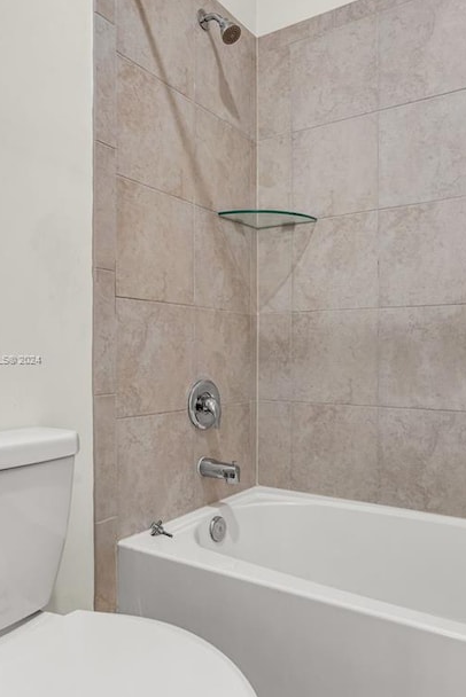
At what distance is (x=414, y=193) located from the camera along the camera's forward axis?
175 centimetres

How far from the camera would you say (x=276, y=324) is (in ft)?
6.78

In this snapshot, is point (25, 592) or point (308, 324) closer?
point (25, 592)

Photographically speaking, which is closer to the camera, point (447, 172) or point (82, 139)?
point (82, 139)

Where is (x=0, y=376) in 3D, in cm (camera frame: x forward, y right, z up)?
(123, -51, -6)

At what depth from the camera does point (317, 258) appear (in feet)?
6.43

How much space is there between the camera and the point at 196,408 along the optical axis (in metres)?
1.78

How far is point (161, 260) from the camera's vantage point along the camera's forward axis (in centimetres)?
166

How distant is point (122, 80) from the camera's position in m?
1.54

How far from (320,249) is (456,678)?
1.37 metres

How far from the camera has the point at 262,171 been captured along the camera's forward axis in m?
2.12

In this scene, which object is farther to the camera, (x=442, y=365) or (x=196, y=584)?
(x=442, y=365)

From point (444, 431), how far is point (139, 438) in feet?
3.12

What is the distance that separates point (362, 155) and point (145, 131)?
742mm

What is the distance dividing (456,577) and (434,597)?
96 millimetres

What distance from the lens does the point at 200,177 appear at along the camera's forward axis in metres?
1.83

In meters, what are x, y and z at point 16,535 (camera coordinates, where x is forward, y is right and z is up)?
(1.09, -0.43, -0.37)

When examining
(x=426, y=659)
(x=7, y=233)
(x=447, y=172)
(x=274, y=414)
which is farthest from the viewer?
(x=274, y=414)

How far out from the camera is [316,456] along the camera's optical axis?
1.95 m

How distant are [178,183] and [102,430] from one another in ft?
2.64

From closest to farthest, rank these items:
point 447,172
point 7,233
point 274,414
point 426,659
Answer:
point 426,659 → point 7,233 → point 447,172 → point 274,414

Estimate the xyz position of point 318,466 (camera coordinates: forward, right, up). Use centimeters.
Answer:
(195, 31, -43)

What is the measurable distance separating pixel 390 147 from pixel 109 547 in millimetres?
1520
